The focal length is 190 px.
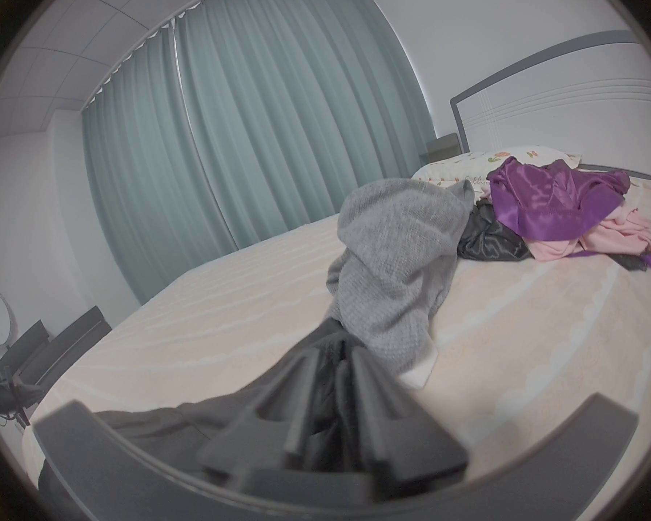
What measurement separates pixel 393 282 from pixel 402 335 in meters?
0.04

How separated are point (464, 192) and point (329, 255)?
287mm

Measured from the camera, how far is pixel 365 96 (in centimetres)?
101.0

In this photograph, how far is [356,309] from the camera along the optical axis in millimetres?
127

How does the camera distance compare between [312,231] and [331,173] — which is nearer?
[312,231]

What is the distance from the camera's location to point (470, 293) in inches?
6.37

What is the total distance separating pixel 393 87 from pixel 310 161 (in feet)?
2.77

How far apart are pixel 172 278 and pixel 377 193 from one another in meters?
1.98

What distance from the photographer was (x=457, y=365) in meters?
0.11

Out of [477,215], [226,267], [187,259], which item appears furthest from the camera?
[187,259]

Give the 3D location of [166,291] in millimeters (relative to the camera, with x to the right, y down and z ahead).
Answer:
(-830, 166, 802)

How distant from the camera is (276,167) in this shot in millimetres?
1170

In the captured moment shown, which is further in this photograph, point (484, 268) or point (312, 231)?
point (312, 231)

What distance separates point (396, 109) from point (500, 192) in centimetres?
134.6

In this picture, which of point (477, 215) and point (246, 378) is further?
point (477, 215)

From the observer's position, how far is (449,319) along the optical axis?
0.15 meters

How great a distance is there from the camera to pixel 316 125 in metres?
1.07

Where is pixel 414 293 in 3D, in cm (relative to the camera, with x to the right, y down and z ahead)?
(6.1, 2.3, 12.0)

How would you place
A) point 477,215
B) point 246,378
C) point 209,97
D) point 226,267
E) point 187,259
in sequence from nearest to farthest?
point 246,378, point 477,215, point 226,267, point 209,97, point 187,259

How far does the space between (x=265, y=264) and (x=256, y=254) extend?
21.1 cm

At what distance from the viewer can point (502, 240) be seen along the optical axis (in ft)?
0.57

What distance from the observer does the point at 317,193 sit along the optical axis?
123.7cm

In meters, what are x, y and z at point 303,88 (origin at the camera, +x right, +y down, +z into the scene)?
(-0.155, -1.148, 0.974)
